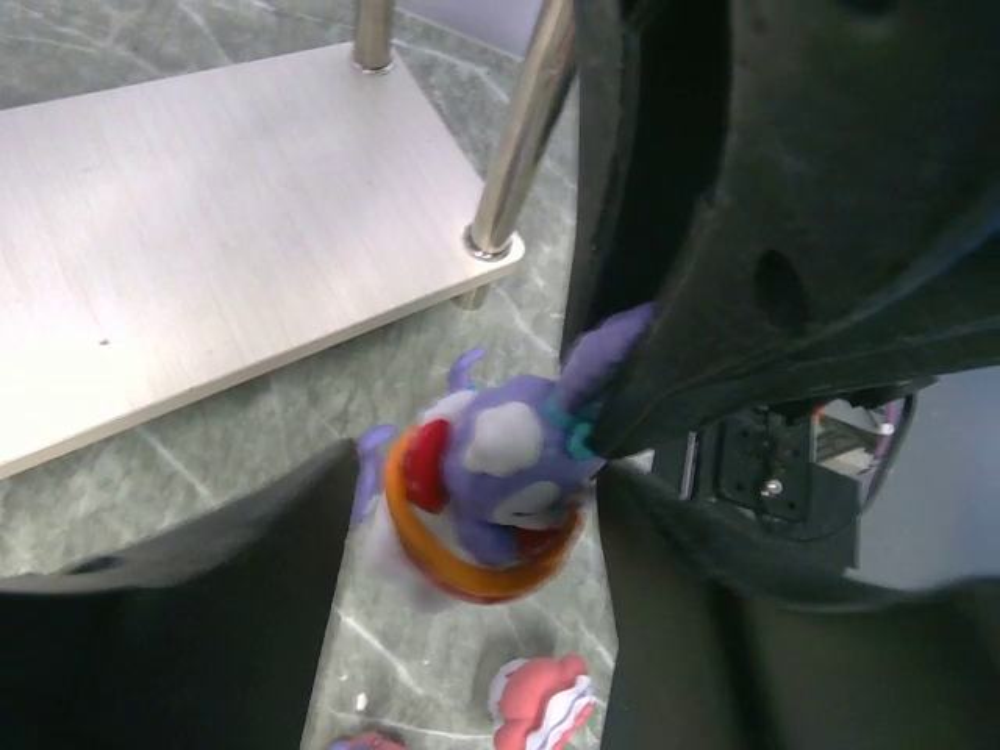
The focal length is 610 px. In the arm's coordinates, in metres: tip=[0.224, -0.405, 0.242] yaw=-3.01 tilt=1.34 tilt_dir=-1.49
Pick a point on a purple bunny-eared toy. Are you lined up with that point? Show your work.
Purple bunny-eared toy: pixel (511, 461)
Where the gripper would land if it went straight down: (473, 451)
Error right in the image: about 0.000 m
Error up in the image: about -0.013 m
Image right, in the arm's axes = (cos(yaw), sin(yaw)) = (cos(-3.01), sin(-3.01)) = (-0.991, -0.131)
Image up, in the arm's axes = (-sin(yaw), cos(yaw)) = (0.131, -0.991)
Move = error right * image right + error up * image up = 0.000 * (-0.991, -0.131) + (-0.013) * (0.131, -0.991) = (-0.002, 0.013) m
New position = tip + move = (0.224, -0.405) + (-0.002, 0.013) = (0.222, -0.392) m
Length of the move = sqrt((-0.002)^2 + 0.013^2) = 0.013 m
Lined up (within 0.02 m)? 0.013 < 0.02, so yes
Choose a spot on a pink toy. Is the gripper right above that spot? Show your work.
Pink toy: pixel (539, 696)
Where the gripper would land if it went straight down: (473, 451)
Error right in the image: about 0.066 m
Error up in the image: about -0.058 m
Image right, in the arm's axes = (cos(yaw), sin(yaw)) = (cos(-3.01), sin(-3.01)) = (-0.991, -0.131)
Image up, in the arm's axes = (-sin(yaw), cos(yaw)) = (0.131, -0.991)
Move = error right * image right + error up * image up = 0.066 * (-0.991, -0.131) + (-0.058) * (0.131, -0.991) = (-0.073, 0.049) m
New position = tip + move = (0.224, -0.405) + (-0.073, 0.049) = (0.151, -0.356) m
Length of the move = sqrt((-0.073)^2 + 0.049^2) = 0.088 m
Lined up (within 0.02 m)? 0.088 >= 0.02, so no
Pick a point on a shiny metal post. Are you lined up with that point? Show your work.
Shiny metal post: pixel (366, 38)
Where the gripper would land if it went straight down: (473, 451)
Error right in the image: about -0.058 m
Error up in the image: about 0.317 m
Image right, in the arm's axes = (cos(yaw), sin(yaw)) = (cos(-3.01), sin(-3.01)) = (-0.991, -0.131)
Image up, in the arm's axes = (-sin(yaw), cos(yaw)) = (0.131, -0.991)
Move = error right * image right + error up * image up = -0.058 * (-0.991, -0.131) + 0.317 * (0.131, -0.991) = (0.099, -0.307) m
New position = tip + move = (0.224, -0.405) + (0.099, -0.307) = (0.323, -0.712) m
Length of the move = sqrt(0.099^2 + (-0.307)^2) = 0.323 m
Lined up (within 0.02 m)? 0.323 >= 0.02, so no
